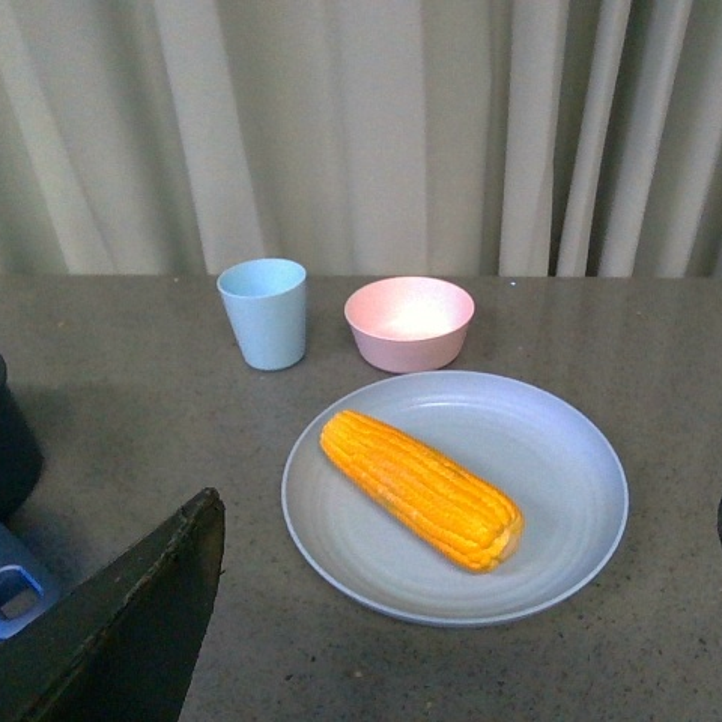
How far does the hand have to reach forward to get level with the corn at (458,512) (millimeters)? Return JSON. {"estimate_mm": 187}
